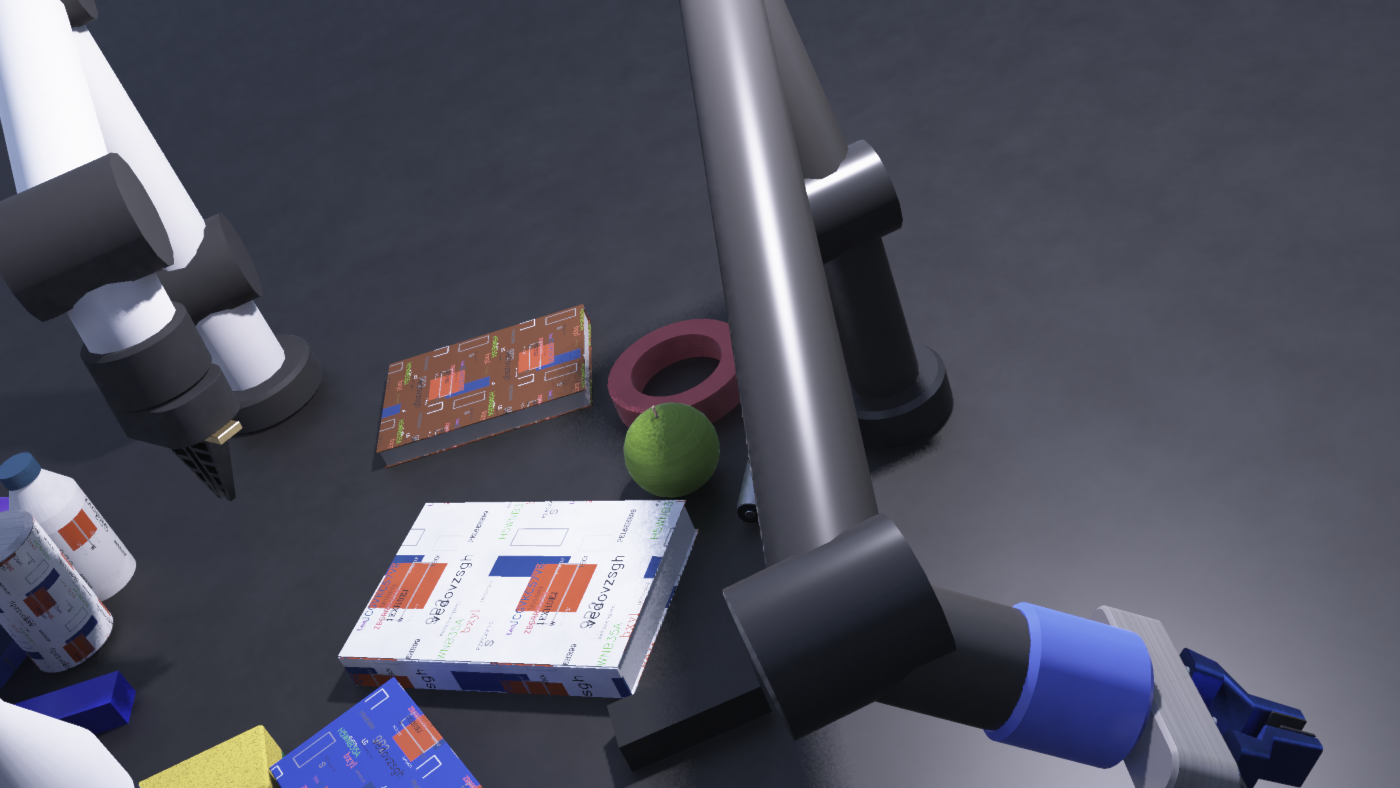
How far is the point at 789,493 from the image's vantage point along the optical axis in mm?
625

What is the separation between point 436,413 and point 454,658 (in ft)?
0.998

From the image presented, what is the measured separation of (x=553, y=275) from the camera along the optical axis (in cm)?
143.0

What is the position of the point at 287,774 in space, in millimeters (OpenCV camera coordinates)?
(-265, 244, 989)

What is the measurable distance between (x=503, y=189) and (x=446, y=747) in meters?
0.764

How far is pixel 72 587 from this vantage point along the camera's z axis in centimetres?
118.3

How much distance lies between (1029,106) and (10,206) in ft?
2.823

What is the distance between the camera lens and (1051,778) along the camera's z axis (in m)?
0.853

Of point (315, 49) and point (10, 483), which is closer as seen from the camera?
point (10, 483)

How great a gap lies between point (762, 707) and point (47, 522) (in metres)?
0.615

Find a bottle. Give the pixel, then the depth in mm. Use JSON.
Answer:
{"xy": [69, 523], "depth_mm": 1219}

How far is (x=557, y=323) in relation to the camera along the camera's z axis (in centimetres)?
133.1

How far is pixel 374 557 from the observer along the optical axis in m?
1.192

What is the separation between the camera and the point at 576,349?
1291 millimetres

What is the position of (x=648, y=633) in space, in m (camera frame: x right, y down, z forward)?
(-0.034, 0.159, 1.025)

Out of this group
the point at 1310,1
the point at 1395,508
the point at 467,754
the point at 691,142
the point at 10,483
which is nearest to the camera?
the point at 1395,508

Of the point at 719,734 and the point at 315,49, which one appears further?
the point at 315,49

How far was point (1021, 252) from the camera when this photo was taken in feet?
4.041
